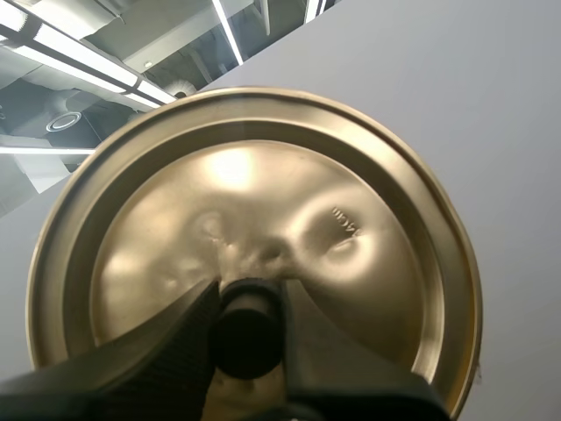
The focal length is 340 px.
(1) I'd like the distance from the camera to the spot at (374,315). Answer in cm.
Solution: 14.4
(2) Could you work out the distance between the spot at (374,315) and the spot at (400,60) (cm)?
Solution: 33.4
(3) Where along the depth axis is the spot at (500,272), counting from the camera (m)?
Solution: 0.386
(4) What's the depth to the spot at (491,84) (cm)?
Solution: 37.5
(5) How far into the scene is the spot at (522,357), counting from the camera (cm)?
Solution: 39.6
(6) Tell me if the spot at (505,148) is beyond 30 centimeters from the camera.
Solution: yes
